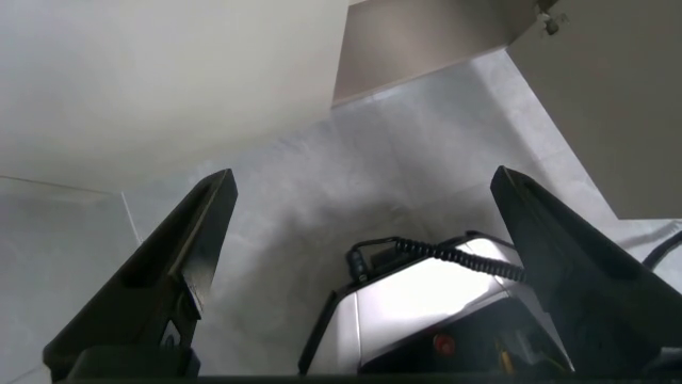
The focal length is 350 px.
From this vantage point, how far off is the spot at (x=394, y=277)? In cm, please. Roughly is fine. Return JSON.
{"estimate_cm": 47}

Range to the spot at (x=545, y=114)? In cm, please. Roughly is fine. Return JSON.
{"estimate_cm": 76}

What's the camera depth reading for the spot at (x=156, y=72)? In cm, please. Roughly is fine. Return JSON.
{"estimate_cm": 28}

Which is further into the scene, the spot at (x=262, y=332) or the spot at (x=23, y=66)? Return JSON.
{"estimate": "spot at (x=262, y=332)"}

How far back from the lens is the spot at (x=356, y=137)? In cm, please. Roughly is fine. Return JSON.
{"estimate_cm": 71}

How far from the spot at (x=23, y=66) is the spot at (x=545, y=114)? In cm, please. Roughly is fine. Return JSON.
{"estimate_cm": 85}

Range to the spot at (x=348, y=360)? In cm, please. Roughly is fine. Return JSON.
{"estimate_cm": 47}

